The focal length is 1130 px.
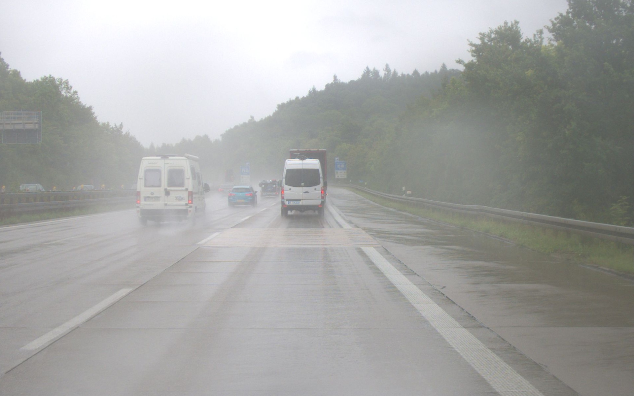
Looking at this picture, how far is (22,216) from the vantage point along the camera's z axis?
42076 millimetres

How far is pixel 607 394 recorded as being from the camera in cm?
811

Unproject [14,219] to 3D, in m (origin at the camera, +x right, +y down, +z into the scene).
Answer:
(-10.89, 0.93, 40.98)

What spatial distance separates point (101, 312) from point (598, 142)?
99.8 feet

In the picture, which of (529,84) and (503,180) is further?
(503,180)

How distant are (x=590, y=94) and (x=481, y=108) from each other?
18807 millimetres

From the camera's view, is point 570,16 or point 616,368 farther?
point 570,16

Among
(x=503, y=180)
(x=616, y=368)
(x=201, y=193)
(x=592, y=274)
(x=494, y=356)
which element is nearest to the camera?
(x=616, y=368)

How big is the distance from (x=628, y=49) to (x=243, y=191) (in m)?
34.9

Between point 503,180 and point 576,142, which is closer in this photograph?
point 576,142

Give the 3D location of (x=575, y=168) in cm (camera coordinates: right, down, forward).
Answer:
(981, -95, 4255)

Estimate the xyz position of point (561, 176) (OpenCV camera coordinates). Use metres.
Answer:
(9.85, -0.70, 45.17)

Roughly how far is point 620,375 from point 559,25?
3772cm

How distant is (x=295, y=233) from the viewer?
49.9 m

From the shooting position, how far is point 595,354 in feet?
32.1

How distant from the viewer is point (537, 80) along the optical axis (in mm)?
43855

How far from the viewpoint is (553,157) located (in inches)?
1729

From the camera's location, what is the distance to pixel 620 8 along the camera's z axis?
43.3m

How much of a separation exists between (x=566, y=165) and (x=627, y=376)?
37016 mm

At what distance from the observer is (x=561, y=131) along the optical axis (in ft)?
140

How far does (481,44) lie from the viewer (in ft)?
202

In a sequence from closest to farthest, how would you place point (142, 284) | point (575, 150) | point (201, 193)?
point (142, 284) → point (201, 193) → point (575, 150)

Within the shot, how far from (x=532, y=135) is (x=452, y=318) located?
35507mm
